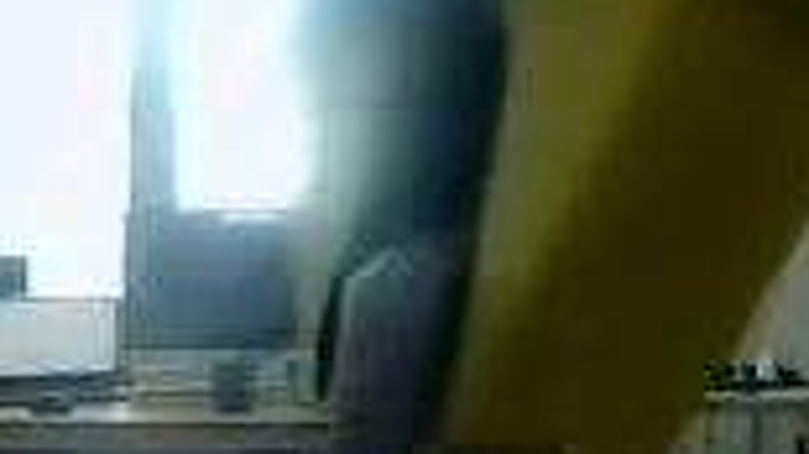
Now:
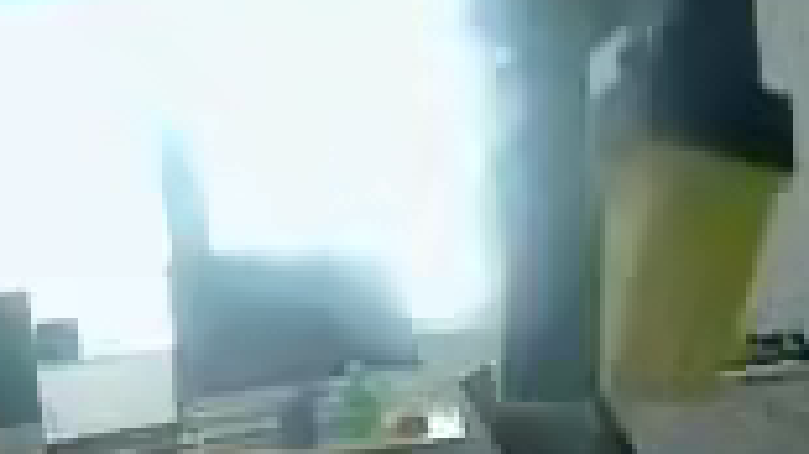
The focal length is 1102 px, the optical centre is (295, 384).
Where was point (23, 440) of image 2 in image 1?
out of view
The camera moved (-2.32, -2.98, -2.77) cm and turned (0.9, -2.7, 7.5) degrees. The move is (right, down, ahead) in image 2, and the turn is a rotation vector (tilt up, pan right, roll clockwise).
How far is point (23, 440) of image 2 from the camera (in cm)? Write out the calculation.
Same point in image 1: out of view, so can't triangulate
Estimated depth ≈ 279.1 cm
